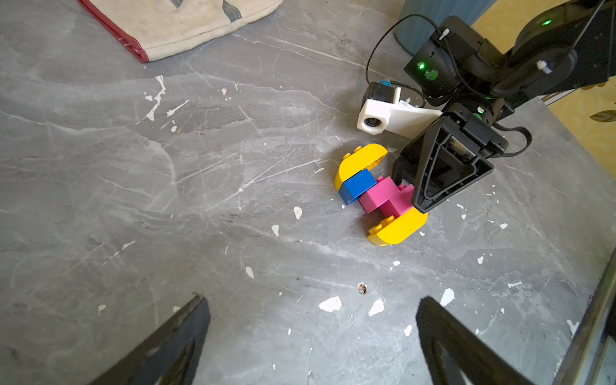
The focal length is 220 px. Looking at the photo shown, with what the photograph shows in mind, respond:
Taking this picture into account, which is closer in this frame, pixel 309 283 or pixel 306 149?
pixel 309 283

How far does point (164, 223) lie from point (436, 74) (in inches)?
12.60

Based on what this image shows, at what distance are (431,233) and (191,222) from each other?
0.890 ft

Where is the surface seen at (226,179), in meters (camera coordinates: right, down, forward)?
(-0.087, -0.006, 0.224)

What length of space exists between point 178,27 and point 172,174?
0.613 feet

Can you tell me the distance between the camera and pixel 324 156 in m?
0.270

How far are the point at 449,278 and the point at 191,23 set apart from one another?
435mm

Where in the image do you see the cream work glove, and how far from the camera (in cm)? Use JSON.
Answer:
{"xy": [186, 23], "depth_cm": 27.6}

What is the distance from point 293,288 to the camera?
0.660 feet

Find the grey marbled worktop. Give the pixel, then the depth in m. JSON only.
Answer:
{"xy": [132, 200], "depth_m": 0.193}

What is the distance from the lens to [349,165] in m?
0.241

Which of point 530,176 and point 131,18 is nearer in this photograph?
point 131,18

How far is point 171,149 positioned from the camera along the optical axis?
221 mm

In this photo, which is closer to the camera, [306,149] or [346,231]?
[346,231]

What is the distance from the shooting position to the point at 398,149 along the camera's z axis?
311 millimetres

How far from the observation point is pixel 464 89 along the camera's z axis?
247mm

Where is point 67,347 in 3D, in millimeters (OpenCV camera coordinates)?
(-166, 104, 148)

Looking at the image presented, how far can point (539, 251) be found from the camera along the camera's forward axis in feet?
1.020

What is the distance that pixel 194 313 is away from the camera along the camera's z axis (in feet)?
0.297
